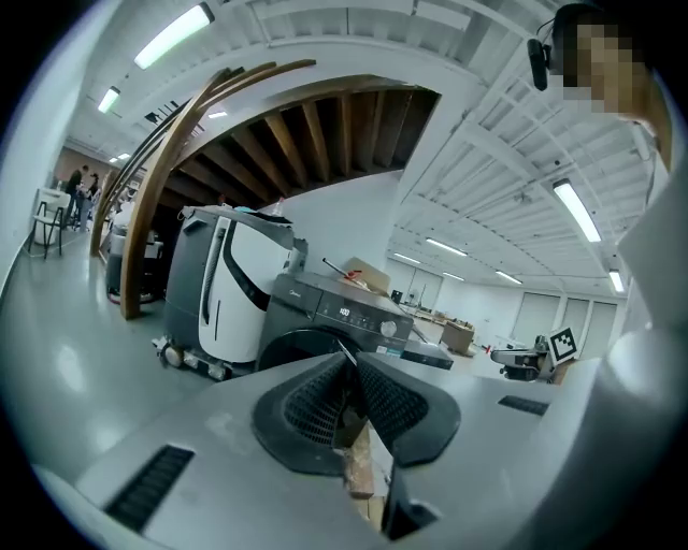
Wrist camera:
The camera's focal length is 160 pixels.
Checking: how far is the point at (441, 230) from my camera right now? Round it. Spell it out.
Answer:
Three hundred thirty-six centimetres.
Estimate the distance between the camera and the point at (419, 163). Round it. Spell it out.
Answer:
One hundred sixty-one centimetres.
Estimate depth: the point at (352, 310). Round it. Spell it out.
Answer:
Sixty centimetres.
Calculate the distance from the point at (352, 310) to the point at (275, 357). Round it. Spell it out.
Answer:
Thirty-six centimetres.
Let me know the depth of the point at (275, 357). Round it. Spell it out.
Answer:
Fifty-eight centimetres.
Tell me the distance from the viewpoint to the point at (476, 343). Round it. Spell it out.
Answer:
Four hundred forty-four centimetres.
